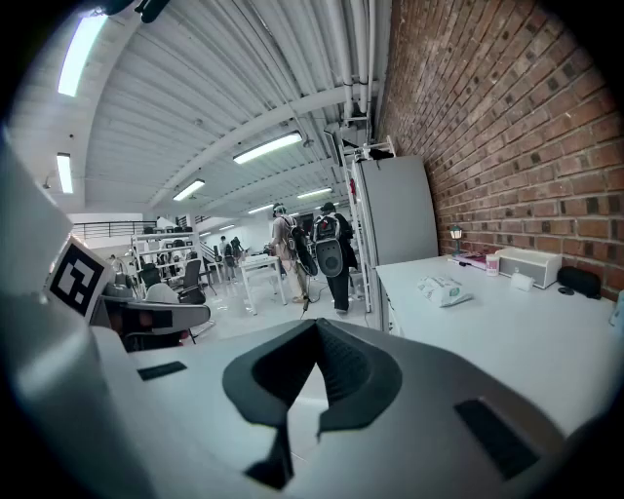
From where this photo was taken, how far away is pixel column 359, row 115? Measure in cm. 159.3 cm.
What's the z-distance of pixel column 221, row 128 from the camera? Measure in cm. 168.6 cm.
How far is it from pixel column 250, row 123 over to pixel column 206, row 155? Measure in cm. 102.8 cm.
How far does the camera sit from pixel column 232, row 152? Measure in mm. 2300 mm.
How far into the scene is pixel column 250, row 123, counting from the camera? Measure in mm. 1725 mm.
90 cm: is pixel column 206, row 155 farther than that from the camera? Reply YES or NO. YES.
